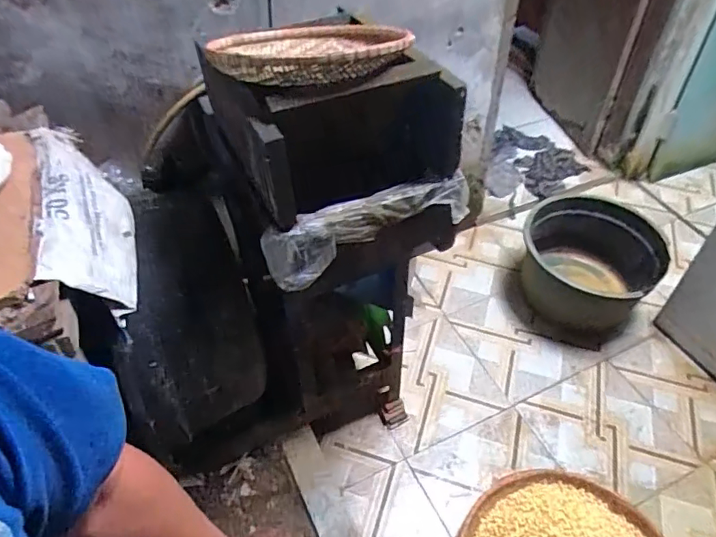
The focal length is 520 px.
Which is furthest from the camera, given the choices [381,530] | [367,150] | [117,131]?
[381,530]

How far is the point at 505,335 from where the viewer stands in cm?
185.2

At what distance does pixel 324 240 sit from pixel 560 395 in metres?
1.17

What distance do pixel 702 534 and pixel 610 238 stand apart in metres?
1.02

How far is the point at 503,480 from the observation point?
4.876 ft

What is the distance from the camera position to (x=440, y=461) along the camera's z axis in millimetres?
1536

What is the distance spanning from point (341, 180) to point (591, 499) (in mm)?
1105

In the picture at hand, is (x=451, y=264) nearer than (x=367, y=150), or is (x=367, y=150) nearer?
(x=367, y=150)

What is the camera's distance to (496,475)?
150.6 centimetres

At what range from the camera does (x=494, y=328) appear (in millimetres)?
1878

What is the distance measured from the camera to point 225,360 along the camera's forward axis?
110.3 centimetres

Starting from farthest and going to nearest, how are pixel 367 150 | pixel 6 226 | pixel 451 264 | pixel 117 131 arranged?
1. pixel 451 264
2. pixel 117 131
3. pixel 367 150
4. pixel 6 226

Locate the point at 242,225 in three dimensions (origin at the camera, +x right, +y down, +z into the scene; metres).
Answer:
(-0.247, -0.093, 1.114)

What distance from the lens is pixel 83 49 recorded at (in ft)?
3.60

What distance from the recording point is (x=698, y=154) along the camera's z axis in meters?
2.41

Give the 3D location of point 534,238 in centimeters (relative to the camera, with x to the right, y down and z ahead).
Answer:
(67.9, -11.4, 199.8)

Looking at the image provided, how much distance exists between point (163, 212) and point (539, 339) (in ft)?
4.42

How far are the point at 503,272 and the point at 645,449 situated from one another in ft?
2.53

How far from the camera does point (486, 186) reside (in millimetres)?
2199

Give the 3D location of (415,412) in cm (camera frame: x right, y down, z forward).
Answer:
(18.3, 45.3, 163.9)

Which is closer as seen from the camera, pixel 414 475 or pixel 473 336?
pixel 414 475

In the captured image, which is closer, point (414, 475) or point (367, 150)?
point (367, 150)

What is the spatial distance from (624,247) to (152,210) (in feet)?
5.61
